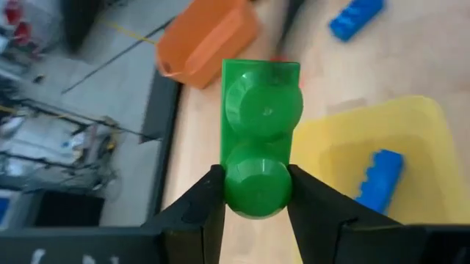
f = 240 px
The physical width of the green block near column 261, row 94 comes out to 2.9 centimetres.
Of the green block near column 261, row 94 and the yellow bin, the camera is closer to the green block.
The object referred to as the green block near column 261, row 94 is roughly 5.8 centimetres long.
